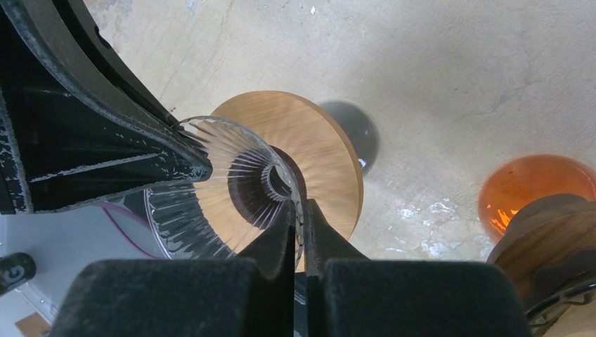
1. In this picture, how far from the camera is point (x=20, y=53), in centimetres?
Looks like 8.1 centimetres.
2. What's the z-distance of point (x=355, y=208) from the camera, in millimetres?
Looks like 168 millimetres.
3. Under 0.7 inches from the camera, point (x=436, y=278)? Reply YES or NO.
NO
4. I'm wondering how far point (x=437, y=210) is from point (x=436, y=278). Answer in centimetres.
Approximately 28.5 centimetres.
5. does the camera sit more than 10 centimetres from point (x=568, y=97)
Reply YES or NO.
YES
